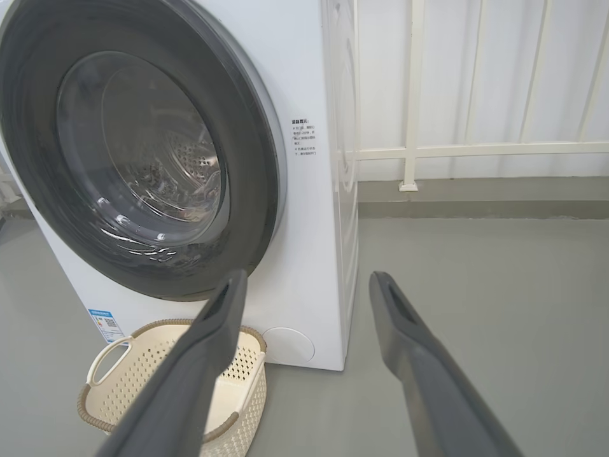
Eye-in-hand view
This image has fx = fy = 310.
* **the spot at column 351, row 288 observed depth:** 68.9 cm
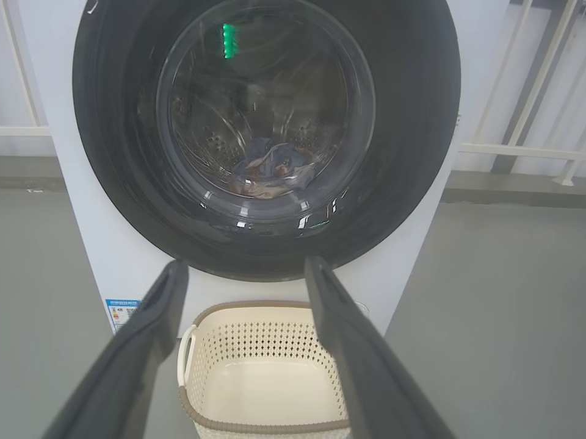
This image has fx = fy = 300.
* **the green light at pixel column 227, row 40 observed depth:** 36.2 cm
